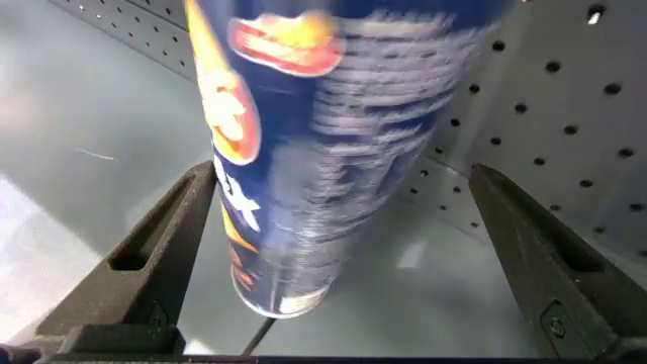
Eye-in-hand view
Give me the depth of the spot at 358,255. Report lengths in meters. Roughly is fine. Somewhere near 0.25 meters.
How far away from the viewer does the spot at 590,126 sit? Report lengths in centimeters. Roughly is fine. 16 centimeters from the camera.
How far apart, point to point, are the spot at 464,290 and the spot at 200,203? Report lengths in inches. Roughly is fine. 8 inches or so.
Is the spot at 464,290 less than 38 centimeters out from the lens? Yep
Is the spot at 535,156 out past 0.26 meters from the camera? Nope
